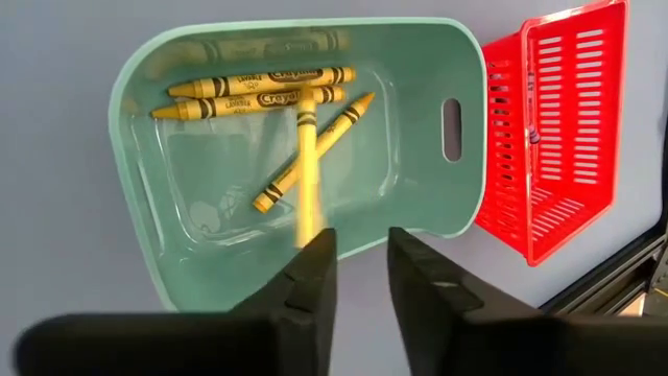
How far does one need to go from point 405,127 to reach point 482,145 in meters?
0.051

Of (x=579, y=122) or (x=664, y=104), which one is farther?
(x=664, y=104)

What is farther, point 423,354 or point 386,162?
point 386,162

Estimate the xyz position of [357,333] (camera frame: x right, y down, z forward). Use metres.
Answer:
(0.018, 0.100, 0.234)

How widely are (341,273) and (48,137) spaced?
0.163m

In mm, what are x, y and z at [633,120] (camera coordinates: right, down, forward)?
(336, -75, 375)

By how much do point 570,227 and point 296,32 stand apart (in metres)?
0.244

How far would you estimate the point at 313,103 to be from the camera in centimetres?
16.7

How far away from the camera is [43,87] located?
0.129 m

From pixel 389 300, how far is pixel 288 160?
0.130 metres

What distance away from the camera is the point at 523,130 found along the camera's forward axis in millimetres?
192

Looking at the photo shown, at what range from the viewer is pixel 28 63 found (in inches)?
4.97

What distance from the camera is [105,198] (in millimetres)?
147

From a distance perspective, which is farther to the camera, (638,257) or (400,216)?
(638,257)

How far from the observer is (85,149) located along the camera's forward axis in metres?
0.140

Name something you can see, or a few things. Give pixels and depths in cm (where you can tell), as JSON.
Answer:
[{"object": "green tray", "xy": [141, 209], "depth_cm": 10.1}, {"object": "yellow crayon", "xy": [305, 167]}]

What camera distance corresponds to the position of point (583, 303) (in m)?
0.376

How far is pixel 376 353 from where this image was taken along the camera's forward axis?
0.808 feet
